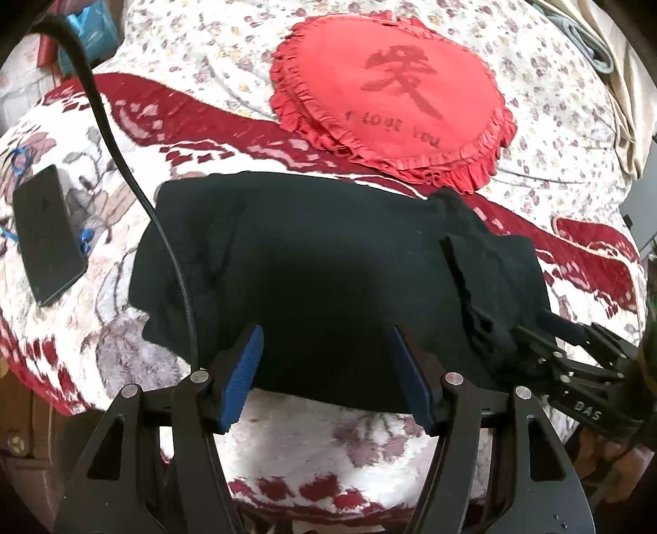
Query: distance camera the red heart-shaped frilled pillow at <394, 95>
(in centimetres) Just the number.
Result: 26.5
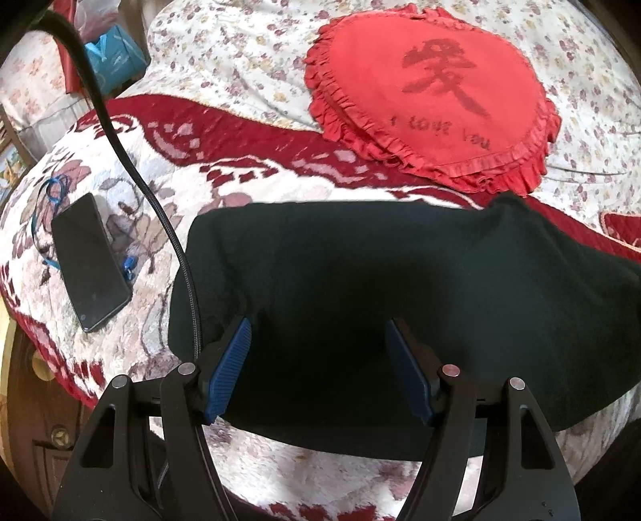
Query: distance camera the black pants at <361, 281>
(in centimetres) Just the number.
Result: 15.1
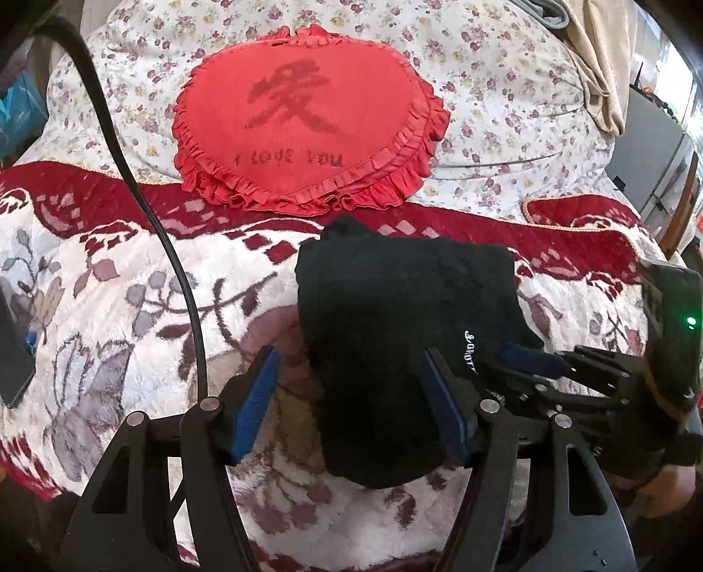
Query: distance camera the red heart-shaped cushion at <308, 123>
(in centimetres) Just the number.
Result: 27.8
